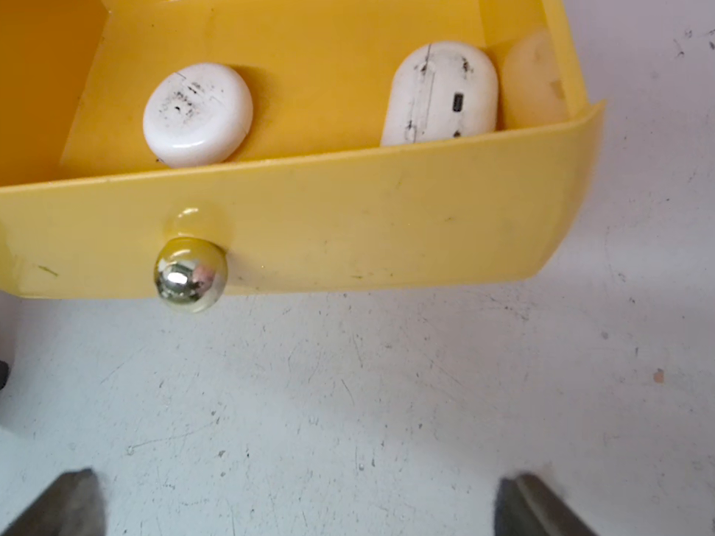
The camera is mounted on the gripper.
1. Does the hand have to go higher or lower in its camera image to point at the glossy yellow drawer at column 205, row 230?
1) up
2) down
1) up
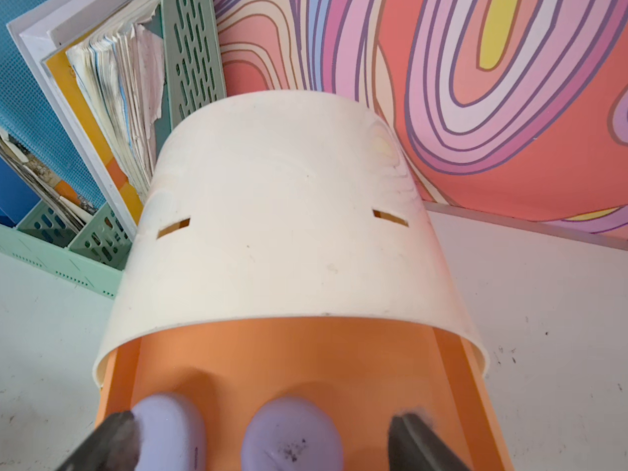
2. Does the hand have to go higher or lower in its camera image to point at the white barrel-topped drawer chest at column 288, row 234?
1) down
2) up
2) up
